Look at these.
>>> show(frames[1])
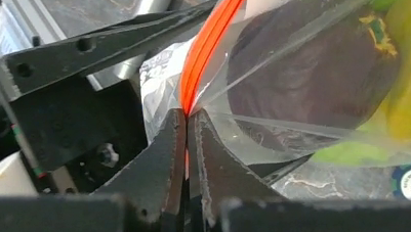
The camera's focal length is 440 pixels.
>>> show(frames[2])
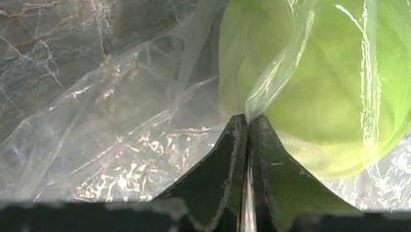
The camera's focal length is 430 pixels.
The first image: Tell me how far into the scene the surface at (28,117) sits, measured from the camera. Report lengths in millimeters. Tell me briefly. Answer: Depth: 218 mm.
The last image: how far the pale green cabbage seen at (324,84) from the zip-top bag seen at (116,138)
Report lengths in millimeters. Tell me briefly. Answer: ~97 mm
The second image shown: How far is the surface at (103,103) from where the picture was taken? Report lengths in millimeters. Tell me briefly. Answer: Estimated at 184 mm.
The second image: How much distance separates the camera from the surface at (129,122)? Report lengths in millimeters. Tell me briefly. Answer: Close to 193 mm.
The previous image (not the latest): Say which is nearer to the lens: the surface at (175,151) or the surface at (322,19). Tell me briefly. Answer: I'd say the surface at (175,151).
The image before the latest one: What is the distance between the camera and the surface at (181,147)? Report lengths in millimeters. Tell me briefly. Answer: I'd say 107 mm.
